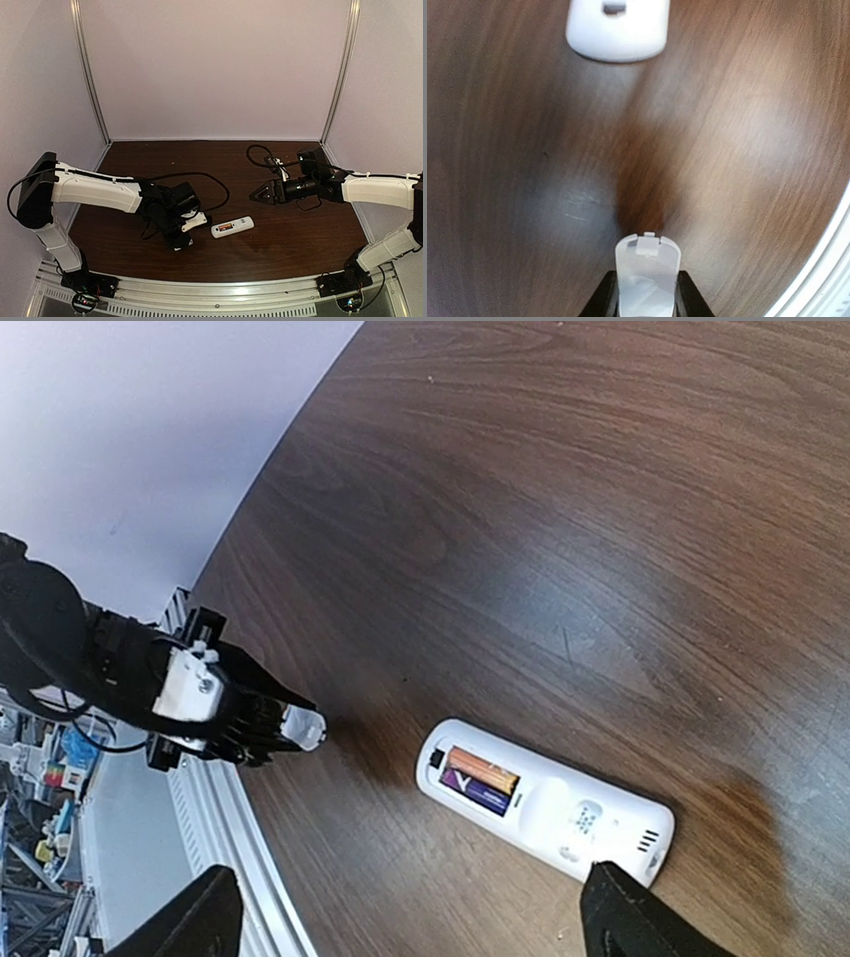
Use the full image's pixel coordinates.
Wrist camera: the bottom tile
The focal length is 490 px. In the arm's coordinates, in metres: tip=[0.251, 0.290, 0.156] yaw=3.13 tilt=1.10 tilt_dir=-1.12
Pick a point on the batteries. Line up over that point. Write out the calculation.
Batteries: at (477, 778)
Where the gripper would land: (629, 872)
Gap right in the picture ~ -0.065 m
Gap up in the picture ~ 0.055 m
Picture right, in the arm's axes = (cos(yaw), sin(yaw)) = (cos(3.13), sin(3.13)) = (-1.000, 0.012)
Picture up, in the arm's axes = (-sin(yaw), cos(yaw)) = (-0.012, -1.000)
Move = gap right * picture right + gap up * picture up = -0.065 * (-1.000, 0.012) + 0.055 * (-0.012, -1.000) = (0.064, -0.056) m
New position = tip + move = (0.251, 0.290) + (0.064, -0.056) = (0.315, 0.234) m
Length of the move = sqrt(0.064**2 + (-0.056)**2) = 0.085 m
Lined up before the move (within 0.02 m)? 0.085 >= 0.02, so no
